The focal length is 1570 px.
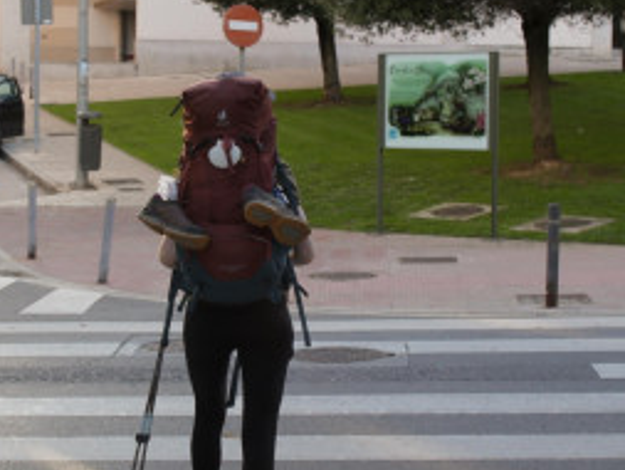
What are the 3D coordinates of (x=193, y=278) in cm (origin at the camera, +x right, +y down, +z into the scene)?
(-42, 15, 557)

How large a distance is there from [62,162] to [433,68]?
11.4m

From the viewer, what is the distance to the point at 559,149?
26586 mm

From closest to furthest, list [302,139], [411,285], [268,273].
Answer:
[268,273] → [411,285] → [302,139]

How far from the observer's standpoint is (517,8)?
22.6 m

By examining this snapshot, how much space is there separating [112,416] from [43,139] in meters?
24.2

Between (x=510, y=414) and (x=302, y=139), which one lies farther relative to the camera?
(x=302, y=139)

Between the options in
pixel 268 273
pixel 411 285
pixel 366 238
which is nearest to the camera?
pixel 268 273

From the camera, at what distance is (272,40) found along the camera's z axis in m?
46.1

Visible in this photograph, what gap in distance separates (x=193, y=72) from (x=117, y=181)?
20.2m

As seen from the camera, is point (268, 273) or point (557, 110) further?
point (557, 110)

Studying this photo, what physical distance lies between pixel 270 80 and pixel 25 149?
12.8 m

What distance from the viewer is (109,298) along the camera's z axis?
1483 centimetres

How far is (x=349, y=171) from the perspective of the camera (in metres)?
25.1

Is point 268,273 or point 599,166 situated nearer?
point 268,273

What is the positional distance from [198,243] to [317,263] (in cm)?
1175

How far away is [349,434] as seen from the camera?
27.8ft

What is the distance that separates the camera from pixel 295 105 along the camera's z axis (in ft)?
115

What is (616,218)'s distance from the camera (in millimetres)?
19941

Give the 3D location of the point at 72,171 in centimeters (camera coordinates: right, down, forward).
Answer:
(-423, -111, 2746)

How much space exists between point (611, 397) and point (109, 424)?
301 centimetres

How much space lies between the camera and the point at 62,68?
4804 cm

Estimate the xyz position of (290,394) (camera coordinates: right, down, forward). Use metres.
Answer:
(-0.14, 0.97, 9.58)
